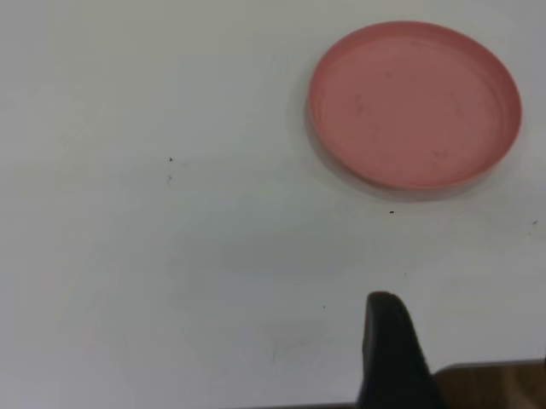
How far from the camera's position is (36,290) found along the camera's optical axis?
0.436m

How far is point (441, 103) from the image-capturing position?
50.9 cm

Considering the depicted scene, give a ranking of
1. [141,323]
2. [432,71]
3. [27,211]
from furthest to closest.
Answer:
[432,71] > [27,211] > [141,323]

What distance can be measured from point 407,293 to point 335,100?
201 millimetres

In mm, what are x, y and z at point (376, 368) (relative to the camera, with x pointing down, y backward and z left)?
(27, -90, -17)

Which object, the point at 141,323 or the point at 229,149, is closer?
the point at 141,323

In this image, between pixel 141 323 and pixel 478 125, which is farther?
pixel 478 125

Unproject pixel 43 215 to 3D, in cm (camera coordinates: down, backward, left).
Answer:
(0.4, -46.8, 20.9)

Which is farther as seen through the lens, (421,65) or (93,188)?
(421,65)

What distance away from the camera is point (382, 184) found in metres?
0.469

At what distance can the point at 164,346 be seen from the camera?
1.355 feet

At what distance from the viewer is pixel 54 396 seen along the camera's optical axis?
0.398 meters

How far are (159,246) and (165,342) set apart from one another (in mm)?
83

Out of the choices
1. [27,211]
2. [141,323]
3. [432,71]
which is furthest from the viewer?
[432,71]

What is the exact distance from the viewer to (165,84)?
0.533 m

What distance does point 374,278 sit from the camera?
435 mm

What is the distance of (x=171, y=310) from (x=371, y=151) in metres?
0.229

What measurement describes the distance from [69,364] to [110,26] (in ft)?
1.177

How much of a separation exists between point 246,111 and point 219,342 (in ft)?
0.750

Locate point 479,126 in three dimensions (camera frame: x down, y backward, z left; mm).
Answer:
(-79, -496, -188)

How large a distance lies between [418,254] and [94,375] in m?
0.277

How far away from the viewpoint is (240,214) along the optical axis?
46.5cm

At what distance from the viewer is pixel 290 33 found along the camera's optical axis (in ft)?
1.843
